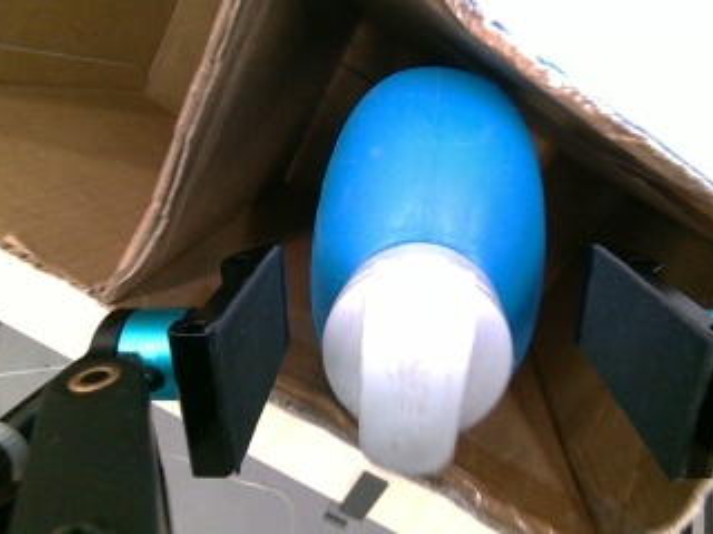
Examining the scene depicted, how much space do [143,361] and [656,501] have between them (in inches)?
5.26

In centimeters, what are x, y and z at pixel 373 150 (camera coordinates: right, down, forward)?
(0.5, -3.1, 12.9)

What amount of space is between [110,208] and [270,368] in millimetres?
94

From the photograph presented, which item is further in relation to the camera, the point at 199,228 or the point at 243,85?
the point at 199,228

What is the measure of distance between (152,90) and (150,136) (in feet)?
0.190

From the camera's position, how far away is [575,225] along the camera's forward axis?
0.840 feet

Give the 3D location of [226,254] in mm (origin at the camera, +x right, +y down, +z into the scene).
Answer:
(-46, -4, 175)

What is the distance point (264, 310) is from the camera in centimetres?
9.4

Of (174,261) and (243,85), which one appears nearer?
(243,85)

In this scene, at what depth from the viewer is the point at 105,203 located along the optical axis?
15.9cm

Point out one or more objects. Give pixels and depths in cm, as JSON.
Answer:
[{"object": "white cap", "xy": [411, 357], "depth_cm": 9.1}]

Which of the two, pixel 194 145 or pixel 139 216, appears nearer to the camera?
pixel 194 145

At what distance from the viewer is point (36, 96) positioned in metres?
0.194

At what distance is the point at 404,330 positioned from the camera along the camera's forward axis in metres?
0.089

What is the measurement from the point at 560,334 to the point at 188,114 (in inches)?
7.51

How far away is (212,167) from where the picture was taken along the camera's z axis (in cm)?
13.3

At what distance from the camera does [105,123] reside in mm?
211

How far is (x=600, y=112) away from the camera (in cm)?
9.4
